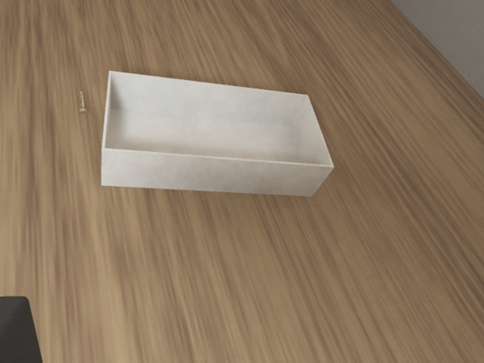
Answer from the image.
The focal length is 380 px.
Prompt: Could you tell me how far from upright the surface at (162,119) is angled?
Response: 90°

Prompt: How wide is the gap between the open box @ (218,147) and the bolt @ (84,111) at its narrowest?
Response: 1.9 cm

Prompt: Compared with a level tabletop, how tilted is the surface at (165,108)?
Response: 90°

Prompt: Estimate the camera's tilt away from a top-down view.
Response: 41°

